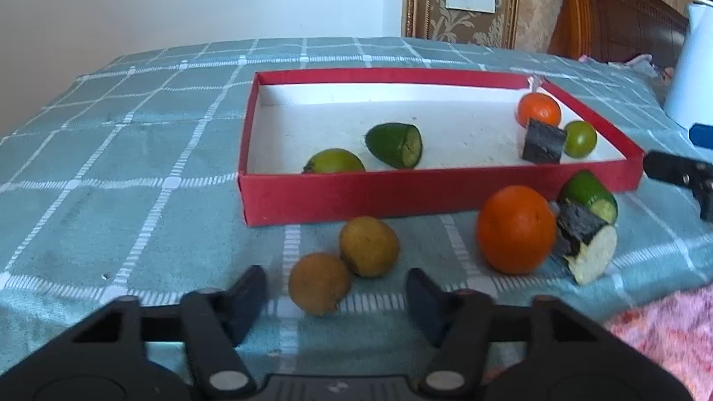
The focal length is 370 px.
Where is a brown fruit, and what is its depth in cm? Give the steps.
Position in the image: (318, 277)
Opposite edges: (301, 308), (335, 256)
Size in the image = √((335 - 301)² + (308 - 256)²) = 62 px
True size ≈ 2.6 cm
Distance = focal length · true size / size in the image = 370 · 2.6 / 62 = 15.5 cm
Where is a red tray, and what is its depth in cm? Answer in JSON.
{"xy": [464, 125], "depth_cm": 31.6}
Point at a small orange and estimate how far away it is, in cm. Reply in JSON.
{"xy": [516, 223], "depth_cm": 15.3}
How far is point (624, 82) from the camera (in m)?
0.575
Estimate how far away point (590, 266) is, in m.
0.152
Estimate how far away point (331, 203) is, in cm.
19.2
